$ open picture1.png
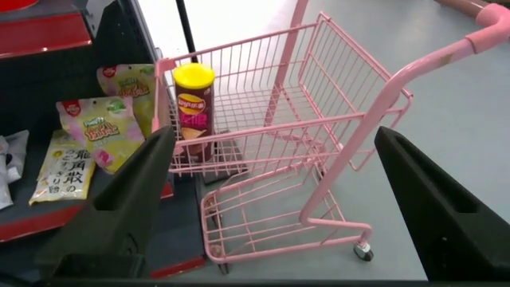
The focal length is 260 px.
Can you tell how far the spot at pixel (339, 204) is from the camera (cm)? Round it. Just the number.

119

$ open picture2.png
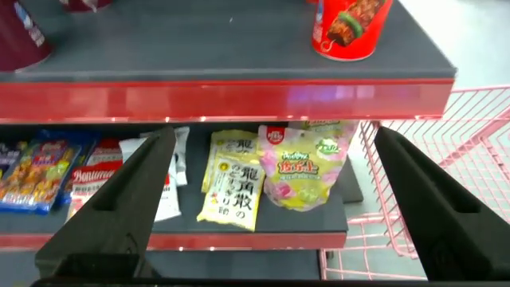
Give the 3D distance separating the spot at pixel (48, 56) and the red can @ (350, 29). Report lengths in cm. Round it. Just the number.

31

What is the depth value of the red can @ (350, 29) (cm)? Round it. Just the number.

24

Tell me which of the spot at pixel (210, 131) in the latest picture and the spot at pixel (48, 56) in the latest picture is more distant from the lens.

spot at pixel (210, 131) in the latest picture

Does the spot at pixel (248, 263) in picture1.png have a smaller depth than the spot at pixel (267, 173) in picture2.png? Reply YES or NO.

NO

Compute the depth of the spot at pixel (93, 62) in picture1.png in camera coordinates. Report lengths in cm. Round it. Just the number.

69

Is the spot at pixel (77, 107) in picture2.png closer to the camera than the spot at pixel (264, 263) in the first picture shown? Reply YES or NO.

YES

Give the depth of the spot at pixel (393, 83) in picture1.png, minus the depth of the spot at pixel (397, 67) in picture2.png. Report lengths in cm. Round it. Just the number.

16

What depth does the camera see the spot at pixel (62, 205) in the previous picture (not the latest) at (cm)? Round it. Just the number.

63

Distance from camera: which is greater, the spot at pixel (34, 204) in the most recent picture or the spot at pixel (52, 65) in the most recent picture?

spot at pixel (34, 204) in the most recent picture

